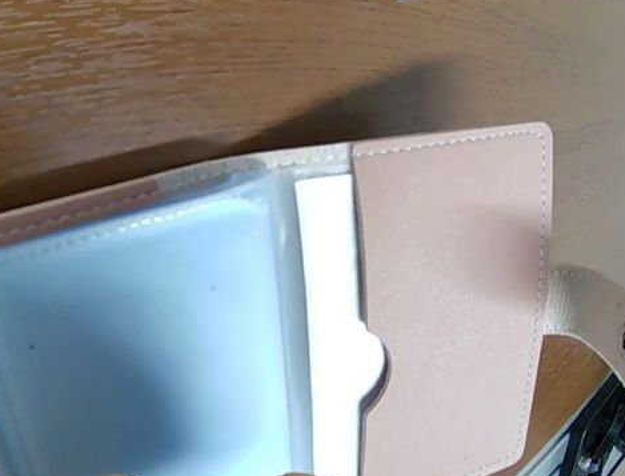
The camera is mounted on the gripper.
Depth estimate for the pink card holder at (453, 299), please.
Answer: 0.125 m.
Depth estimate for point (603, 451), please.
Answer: 0.307 m.
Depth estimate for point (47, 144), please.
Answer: 0.086 m.
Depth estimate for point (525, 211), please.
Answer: 0.129 m.
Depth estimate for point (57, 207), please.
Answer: 0.081 m.
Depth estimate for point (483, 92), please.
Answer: 0.163 m.
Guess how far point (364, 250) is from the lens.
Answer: 0.113 m.
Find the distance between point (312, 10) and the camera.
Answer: 0.116 m.
